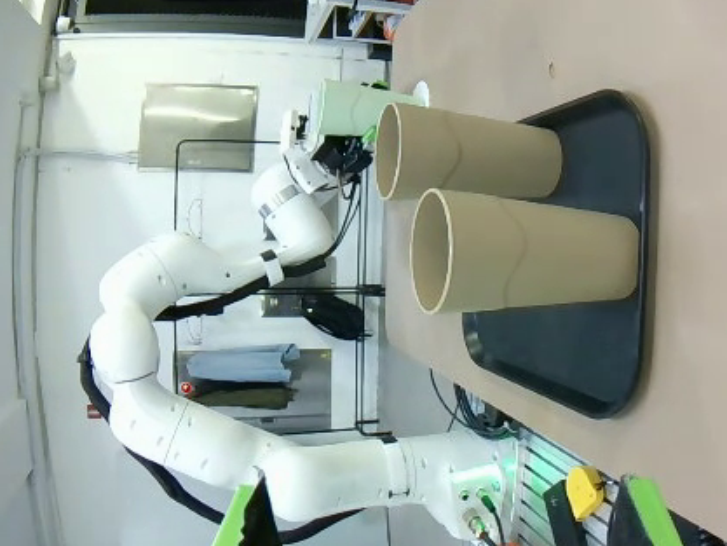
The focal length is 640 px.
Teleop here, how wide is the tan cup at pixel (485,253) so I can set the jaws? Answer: A grasp on the tan cup at pixel (485,253) requires a jaw opening of about 71mm.
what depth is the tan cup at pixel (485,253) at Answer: The tan cup at pixel (485,253) sits 398mm from the camera.
